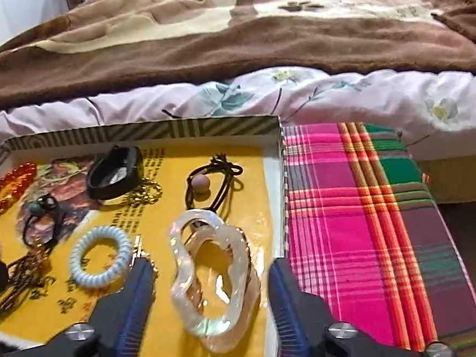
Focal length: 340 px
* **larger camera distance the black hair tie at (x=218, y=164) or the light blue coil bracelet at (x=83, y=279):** the black hair tie
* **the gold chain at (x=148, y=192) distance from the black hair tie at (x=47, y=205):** 4.1 inches
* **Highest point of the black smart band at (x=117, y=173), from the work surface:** 0.9 inches
